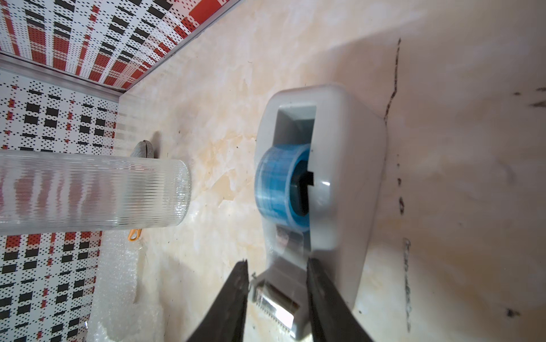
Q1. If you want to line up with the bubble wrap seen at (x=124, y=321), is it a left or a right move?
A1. Pretty sure it's left.

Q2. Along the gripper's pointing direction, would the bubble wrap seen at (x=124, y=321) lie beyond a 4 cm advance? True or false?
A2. true

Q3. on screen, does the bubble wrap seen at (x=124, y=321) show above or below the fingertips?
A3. In the camera image, the bubble wrap seen at (x=124, y=321) is below the fingertips.

